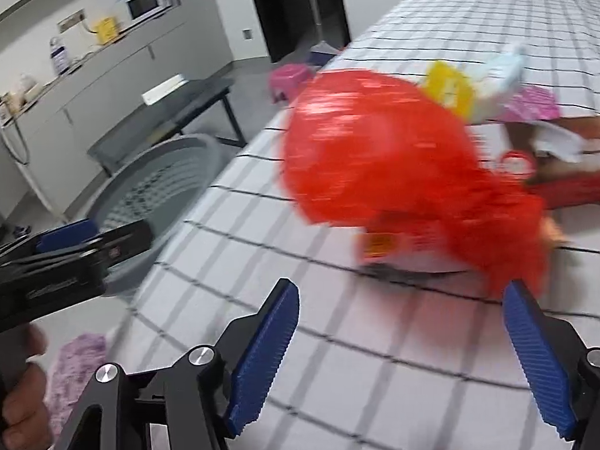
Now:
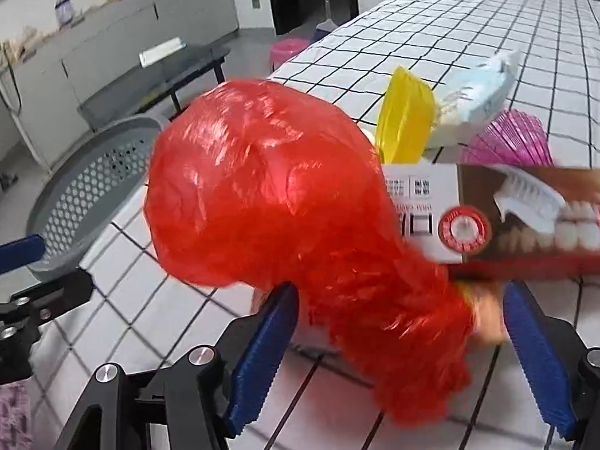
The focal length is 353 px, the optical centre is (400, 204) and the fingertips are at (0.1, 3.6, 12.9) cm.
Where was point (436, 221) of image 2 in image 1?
[495, 162]
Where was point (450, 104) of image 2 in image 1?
[482, 83]
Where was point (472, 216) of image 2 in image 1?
[519, 156]
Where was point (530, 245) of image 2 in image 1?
[564, 171]
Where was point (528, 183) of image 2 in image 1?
[554, 130]
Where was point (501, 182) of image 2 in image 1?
[535, 131]
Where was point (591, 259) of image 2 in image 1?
out of view
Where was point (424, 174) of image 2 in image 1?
[478, 132]
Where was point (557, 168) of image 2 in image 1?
[573, 118]
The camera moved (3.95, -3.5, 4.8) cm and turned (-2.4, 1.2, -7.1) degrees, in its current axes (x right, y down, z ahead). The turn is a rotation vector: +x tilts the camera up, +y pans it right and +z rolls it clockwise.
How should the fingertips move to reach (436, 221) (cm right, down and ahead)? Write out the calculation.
In image 1: (495, 162)
Lens distortion: small
Corrected for the turn = (495, 162) rotated by (2.4, -1.2, 7.1) degrees = (493, 159)
Disparity in y = 159 - 221 = -62 px
Pixels from centre = 159 - 204 = -45 px
Depth = (focal length × move down - pixels from centre × move ahead) / disparity = (353 × (-3.5) - (-45) × 4.8) / (-62) = (-1235.5 - (-216)) / (-62) = -1019.5 / (-62) = 16.4 cm
Right of the camera = (x - centre x) × depth / focal length = (436 - 400) × 16.4 / 353 = 1.7 cm
Down from the camera = (y - centre y) × depth / focal length = (221 - 204) × 16.4 / 353 = 0.8 cm
Offset = (right, down, depth) - fingertips = (1.7, 0.8, 16.4) - (0.1, 3.6, 12.9) = (1.6, -2.8, 3.5) cm
Between the fingers? no
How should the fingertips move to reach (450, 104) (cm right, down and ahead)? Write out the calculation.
In image 1: (482, 83)
Lens distortion: too large to triangulate
Depth by eye ≈ 20.4 cm
Right of the camera ≈ 3.0 cm
Down from the camera ≈ -6.0 cm
Offset = (right, down, depth) - fingertips = (3.0, -6.0, 20.4) - (0.1, 3.6, 12.9) = (2.9, -9.6, 7.5) cm
Between the fingers? no
